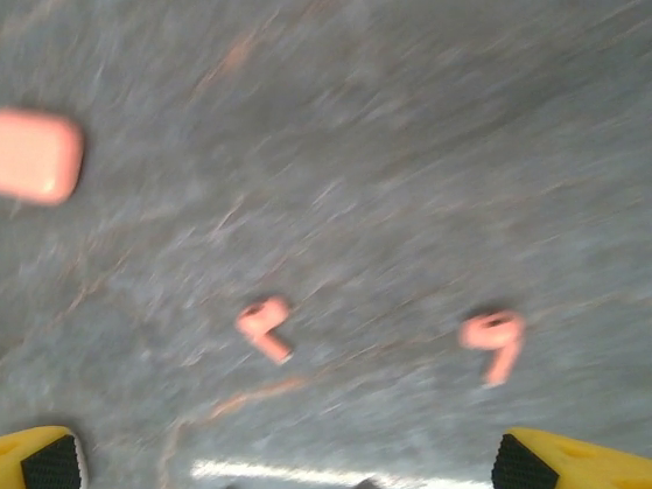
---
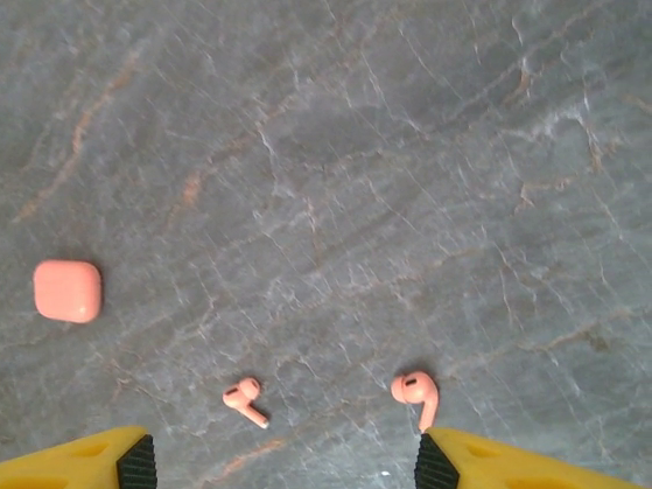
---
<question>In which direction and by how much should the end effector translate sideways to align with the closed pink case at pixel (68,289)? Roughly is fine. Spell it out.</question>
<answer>Six inches left.</answer>
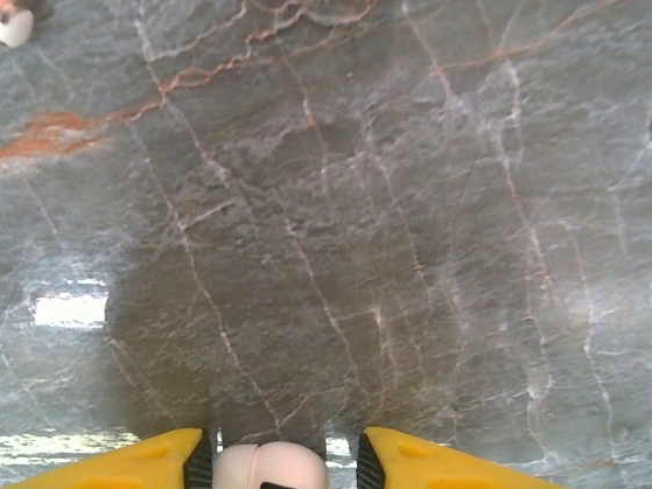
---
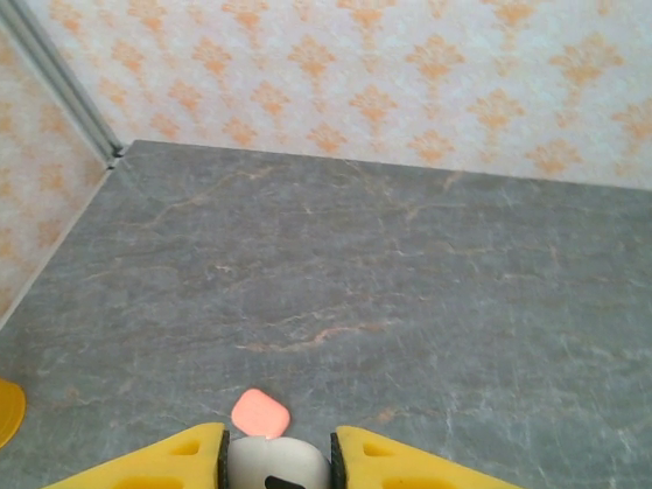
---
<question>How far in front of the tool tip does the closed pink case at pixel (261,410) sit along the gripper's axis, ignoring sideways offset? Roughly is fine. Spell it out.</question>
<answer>Twelve inches.</answer>
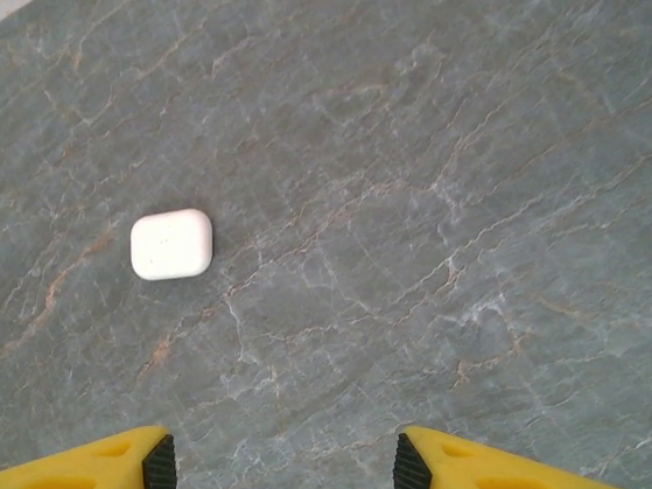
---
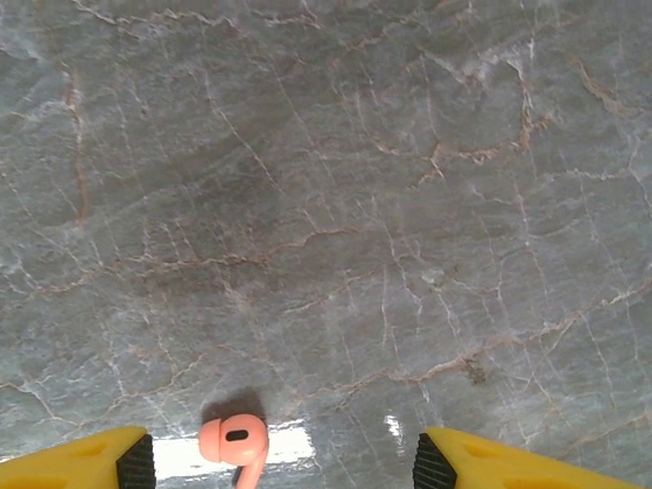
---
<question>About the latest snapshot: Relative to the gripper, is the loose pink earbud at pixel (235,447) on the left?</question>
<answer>Yes.</answer>
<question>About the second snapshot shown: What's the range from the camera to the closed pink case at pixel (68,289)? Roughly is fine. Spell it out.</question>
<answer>Thirteen inches.</answer>
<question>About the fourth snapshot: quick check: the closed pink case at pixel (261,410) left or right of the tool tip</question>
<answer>Left.</answer>
